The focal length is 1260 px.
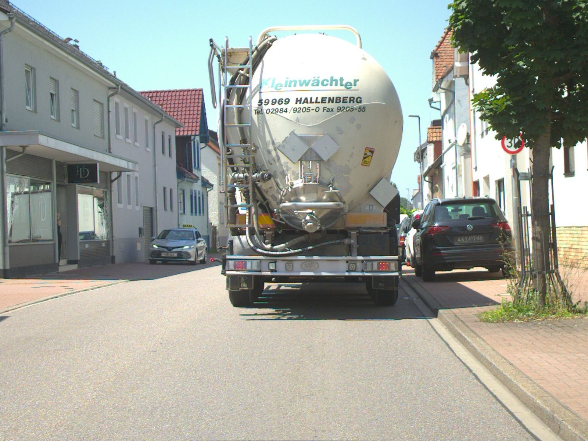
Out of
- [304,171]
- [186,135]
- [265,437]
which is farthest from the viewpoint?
[186,135]

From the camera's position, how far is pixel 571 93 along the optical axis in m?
15.7

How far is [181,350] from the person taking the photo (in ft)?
42.6

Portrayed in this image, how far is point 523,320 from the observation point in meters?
14.4

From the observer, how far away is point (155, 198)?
180ft

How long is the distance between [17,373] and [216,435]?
4.06m

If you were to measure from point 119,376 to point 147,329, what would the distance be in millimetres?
4627

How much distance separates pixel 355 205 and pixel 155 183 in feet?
129

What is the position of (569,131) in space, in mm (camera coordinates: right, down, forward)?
(3331, -1073, 15265)

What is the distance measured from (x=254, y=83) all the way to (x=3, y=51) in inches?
675

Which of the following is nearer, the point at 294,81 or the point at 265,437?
the point at 265,437

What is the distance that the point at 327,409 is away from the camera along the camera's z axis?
9071 millimetres

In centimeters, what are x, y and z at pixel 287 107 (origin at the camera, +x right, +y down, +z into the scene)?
(-8, -144, 1607)

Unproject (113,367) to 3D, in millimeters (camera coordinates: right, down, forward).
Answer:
(-1666, 1347, 11576)

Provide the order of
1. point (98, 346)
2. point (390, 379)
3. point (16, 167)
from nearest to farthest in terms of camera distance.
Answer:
point (390, 379) → point (98, 346) → point (16, 167)

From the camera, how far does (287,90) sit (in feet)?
52.8

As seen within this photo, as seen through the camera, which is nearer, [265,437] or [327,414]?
[265,437]

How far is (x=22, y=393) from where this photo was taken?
10245mm

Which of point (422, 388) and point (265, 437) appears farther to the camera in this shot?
point (422, 388)

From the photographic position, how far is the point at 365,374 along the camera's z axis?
1112 cm

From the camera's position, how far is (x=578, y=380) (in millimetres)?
9908

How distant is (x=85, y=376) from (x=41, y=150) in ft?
79.6

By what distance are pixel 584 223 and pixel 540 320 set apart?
12650mm
